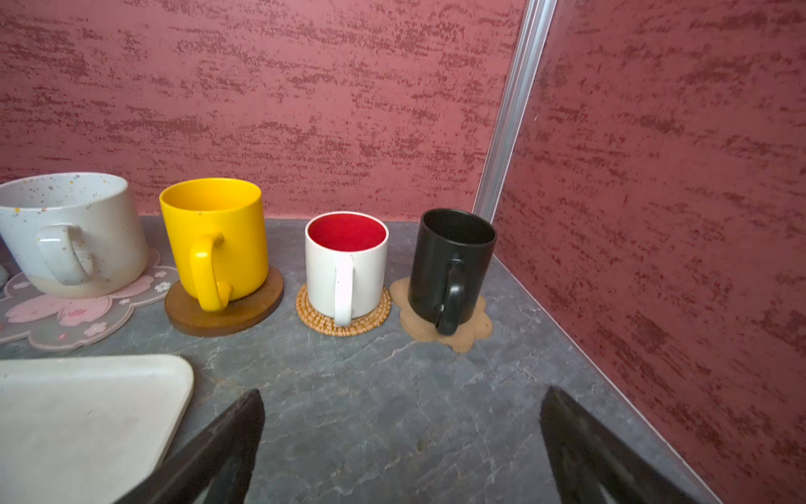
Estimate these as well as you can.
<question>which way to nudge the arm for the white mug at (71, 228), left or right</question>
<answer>left</answer>
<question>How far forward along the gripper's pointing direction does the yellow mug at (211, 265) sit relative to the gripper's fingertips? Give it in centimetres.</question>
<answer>12.9</answer>
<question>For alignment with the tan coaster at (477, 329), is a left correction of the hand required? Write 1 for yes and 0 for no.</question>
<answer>0</answer>
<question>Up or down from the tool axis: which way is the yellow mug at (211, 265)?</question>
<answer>down</answer>
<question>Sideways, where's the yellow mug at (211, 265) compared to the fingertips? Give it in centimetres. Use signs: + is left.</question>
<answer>+14.8</answer>
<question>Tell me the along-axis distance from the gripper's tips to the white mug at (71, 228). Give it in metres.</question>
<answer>0.156</answer>
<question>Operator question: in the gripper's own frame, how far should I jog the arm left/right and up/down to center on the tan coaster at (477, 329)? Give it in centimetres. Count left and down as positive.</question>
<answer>(-8.5, +12.8)</answer>
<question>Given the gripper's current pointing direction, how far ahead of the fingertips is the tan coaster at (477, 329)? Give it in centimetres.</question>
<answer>17.9</answer>
